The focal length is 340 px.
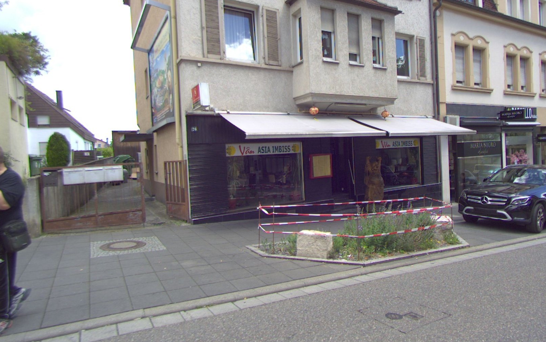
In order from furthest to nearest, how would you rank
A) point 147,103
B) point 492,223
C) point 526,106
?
point 526,106
point 147,103
point 492,223

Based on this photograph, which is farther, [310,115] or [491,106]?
[491,106]

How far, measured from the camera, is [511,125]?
1606 cm

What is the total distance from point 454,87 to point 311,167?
26.5 ft

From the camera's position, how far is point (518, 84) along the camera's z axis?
656 inches

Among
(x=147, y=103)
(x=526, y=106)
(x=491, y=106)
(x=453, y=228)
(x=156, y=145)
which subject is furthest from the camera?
(x=526, y=106)

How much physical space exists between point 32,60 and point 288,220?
17058 millimetres

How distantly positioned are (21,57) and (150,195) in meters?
9.06

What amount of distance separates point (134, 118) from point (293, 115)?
10701 millimetres

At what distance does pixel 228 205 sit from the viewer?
9.20 meters

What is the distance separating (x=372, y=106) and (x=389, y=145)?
162 cm

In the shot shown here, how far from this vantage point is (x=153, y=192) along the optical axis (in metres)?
14.5

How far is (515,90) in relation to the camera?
1591cm

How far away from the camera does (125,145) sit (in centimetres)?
2559

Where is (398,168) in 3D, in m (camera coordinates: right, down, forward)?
(5.43, -0.08, 14.30)

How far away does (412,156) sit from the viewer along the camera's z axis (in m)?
12.9

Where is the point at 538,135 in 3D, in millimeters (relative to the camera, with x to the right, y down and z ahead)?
(13751, -1751, 16647)

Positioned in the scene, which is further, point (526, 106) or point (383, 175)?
point (526, 106)

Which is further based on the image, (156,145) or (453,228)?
(156,145)

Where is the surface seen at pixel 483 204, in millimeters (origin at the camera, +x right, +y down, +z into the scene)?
(5425, 828, 8385)

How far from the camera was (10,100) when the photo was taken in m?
16.3

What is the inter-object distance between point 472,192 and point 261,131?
19.3 ft

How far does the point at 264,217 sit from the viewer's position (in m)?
9.21
